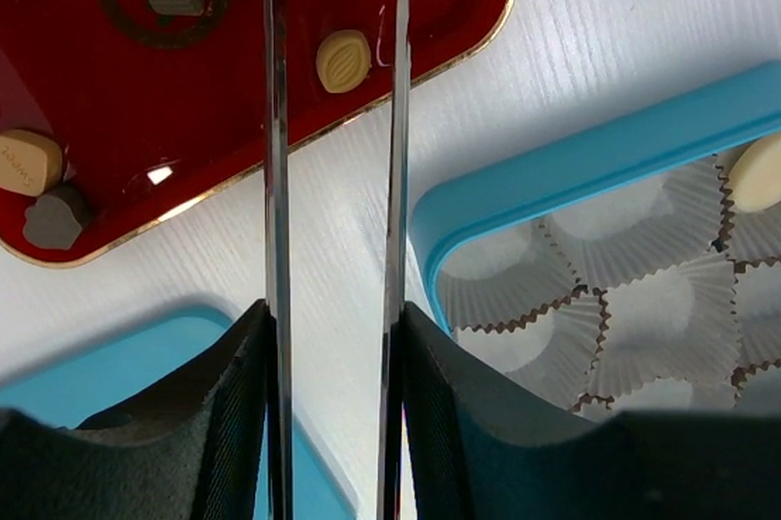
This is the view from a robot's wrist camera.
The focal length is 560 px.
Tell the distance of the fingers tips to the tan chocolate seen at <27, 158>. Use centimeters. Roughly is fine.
16 cm.
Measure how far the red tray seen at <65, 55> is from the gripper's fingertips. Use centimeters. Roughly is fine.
17 cm.
